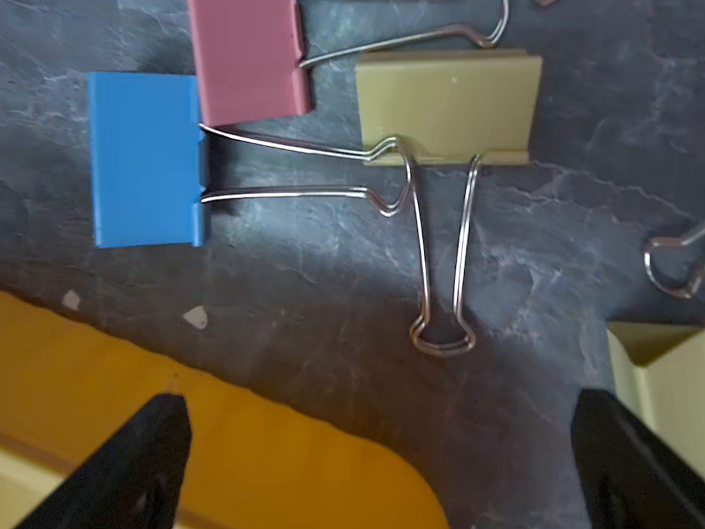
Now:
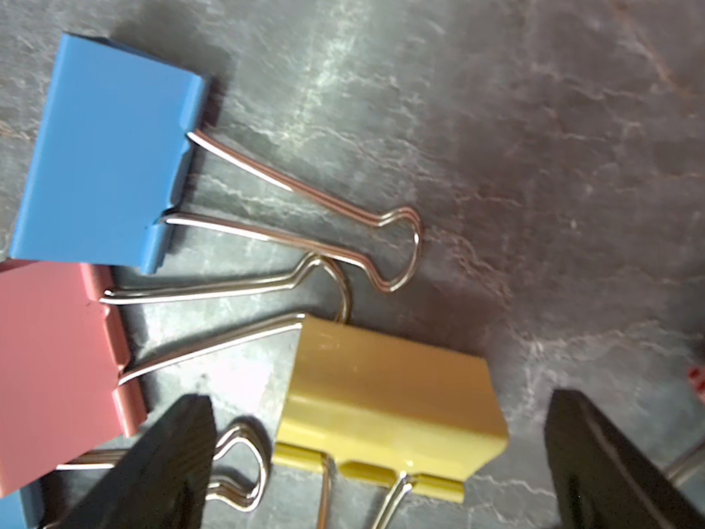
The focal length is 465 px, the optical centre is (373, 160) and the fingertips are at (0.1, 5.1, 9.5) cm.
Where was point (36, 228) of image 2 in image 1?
out of view
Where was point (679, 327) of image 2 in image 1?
out of view
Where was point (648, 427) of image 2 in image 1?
out of view
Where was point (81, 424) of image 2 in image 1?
[268, 95]
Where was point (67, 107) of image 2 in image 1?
out of view
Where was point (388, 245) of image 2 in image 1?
out of view
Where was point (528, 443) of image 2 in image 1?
[647, 154]
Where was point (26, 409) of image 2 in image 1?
[232, 70]
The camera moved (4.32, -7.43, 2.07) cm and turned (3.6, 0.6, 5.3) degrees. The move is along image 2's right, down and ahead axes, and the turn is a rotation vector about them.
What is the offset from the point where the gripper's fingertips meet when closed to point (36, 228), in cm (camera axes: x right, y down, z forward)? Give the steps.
Same point in image 1: out of view, so can't triangulate
Depth by eye ≈ 11.1 cm
Right of the camera = (x - centre x) × depth / focal length = (36 - 373) × 11.1 / 465 = -8.0 cm
Down from the camera = (y - centre y) × depth / focal length = (228 - 160) × 11.1 / 465 = 1.6 cm
From the fingertips = (right, down, depth) - fingertips = (-8.0, 1.6, 11.1) - (0.1, 5.1, 9.5) = (-8.1, -3.5, 1.6) cm
Is that point where the fingertips would close? no
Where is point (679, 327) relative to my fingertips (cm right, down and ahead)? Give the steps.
Same point in image 1: out of view, so can't triangulate
Depth by eye ≈ 12.2 cm
Right of the camera ≈ 8.0 cm
Down from the camera ≈ 4.1 cm
From the fingertips = (right, down, depth) - fingertips = (8.0, 4.1, 12.2) - (0.1, 5.1, 9.5) = (7.9, -1.0, 2.7) cm
Is that point where the fingertips would close? no
